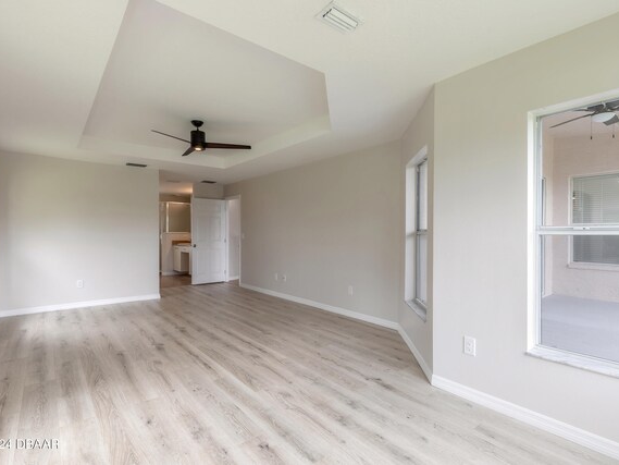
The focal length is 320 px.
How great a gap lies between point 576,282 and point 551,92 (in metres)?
1.21

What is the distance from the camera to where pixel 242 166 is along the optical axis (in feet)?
17.8

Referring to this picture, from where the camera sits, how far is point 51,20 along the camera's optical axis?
1.77 m

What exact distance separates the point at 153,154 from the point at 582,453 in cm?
563

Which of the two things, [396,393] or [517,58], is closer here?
[517,58]

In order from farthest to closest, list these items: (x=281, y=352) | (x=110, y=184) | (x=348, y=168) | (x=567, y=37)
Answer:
(x=110, y=184) → (x=348, y=168) → (x=281, y=352) → (x=567, y=37)

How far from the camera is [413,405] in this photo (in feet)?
7.30

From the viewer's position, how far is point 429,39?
190 centimetres

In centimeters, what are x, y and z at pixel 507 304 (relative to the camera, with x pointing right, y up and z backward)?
(133, -48, -207)

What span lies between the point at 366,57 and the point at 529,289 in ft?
6.07

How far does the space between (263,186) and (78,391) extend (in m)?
4.45

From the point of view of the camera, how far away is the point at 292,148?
14.1ft

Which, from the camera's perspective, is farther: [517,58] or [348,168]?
[348,168]

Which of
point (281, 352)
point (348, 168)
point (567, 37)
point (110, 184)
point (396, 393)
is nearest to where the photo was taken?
point (567, 37)

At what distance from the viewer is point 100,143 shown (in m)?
4.54

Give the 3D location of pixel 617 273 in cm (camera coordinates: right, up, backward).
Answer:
(182, -24, -180)

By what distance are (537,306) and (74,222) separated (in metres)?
6.14

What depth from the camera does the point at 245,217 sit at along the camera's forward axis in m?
6.94

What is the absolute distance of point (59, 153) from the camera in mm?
4737

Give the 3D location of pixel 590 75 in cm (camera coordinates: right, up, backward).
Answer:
(158, 88, -172)

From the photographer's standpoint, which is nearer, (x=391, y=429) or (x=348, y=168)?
(x=391, y=429)

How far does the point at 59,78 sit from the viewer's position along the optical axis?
2.43 m

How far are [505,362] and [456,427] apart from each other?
0.54 meters
